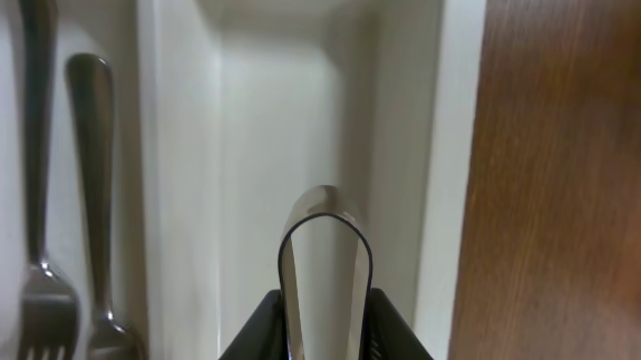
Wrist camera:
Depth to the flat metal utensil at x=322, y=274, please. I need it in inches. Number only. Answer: 7.1
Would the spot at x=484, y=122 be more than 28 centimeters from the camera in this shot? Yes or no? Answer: No.
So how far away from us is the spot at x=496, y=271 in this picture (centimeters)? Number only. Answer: 19.5
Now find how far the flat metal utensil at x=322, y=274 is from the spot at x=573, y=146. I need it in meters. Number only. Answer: 0.149
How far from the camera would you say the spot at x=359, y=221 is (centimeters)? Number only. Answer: 17.7
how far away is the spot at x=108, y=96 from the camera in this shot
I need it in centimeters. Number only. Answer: 15.7
